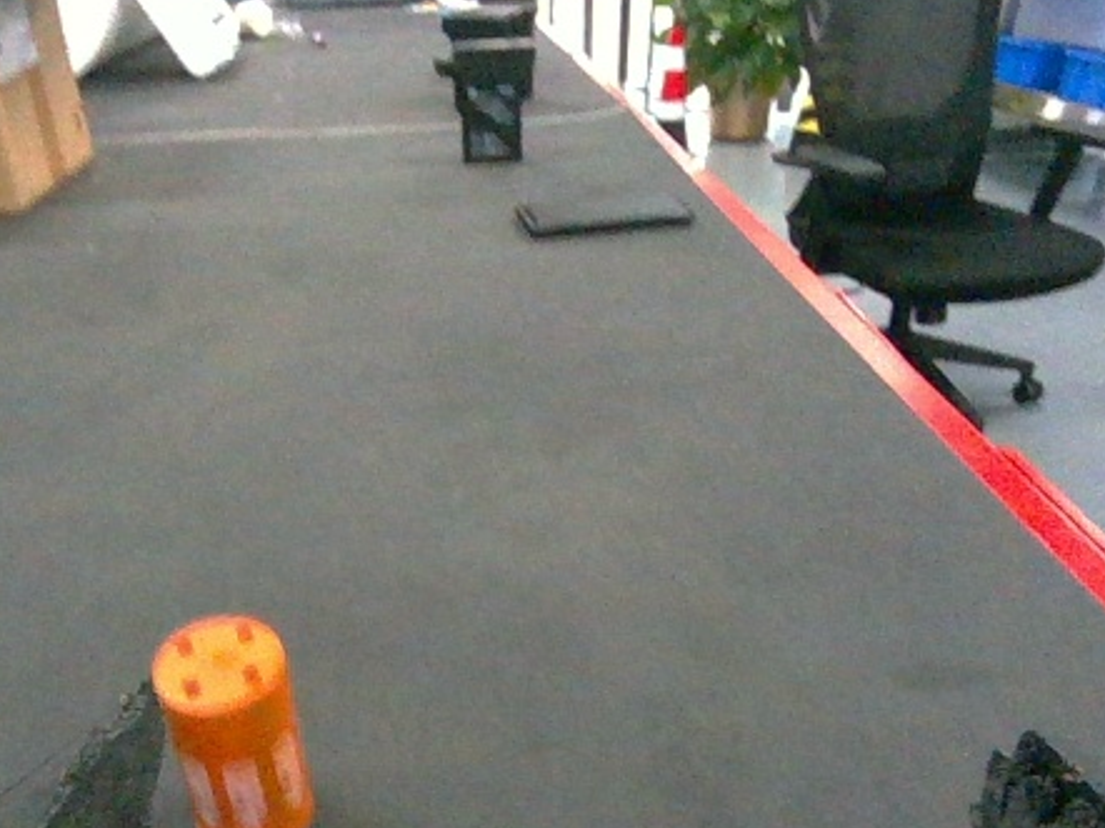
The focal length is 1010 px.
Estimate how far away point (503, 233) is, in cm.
98.7
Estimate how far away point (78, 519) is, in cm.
57.4
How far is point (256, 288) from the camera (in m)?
0.89
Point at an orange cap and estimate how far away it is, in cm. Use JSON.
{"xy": [236, 741], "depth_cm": 33.4}
